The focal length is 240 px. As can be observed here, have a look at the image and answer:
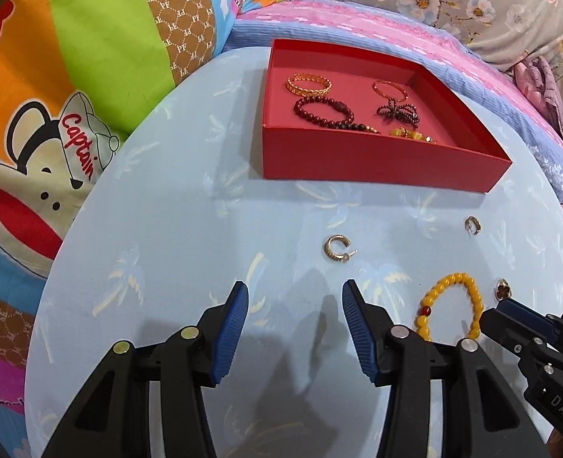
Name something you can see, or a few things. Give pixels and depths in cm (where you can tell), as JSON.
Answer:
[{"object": "cartoon-print cushion", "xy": [76, 95]}, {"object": "yellow bead bracelet", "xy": [448, 282]}, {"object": "red tray", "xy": [373, 163], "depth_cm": 16.7}]

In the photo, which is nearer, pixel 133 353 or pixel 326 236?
pixel 133 353

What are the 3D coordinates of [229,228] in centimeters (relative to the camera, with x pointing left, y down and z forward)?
(3.4, 0.0, 16.1)

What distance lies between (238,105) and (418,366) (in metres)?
0.272

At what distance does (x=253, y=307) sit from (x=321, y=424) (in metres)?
0.080

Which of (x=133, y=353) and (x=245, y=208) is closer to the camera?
(x=133, y=353)

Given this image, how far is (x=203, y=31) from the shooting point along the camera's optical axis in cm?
28.0

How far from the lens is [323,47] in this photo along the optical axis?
0.277 meters

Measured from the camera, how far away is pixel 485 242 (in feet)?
0.539

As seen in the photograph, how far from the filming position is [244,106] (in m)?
0.241

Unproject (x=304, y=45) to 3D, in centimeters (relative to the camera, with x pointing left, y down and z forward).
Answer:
(-2.9, -26.1, 27.4)

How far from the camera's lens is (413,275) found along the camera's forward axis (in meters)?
0.148

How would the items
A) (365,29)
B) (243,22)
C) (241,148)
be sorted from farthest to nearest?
1. (365,29)
2. (243,22)
3. (241,148)

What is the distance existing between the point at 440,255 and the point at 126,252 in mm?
230

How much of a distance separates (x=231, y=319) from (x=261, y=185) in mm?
112

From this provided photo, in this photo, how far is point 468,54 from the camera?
662 mm

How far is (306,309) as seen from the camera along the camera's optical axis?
13.6 cm

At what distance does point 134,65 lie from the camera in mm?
197
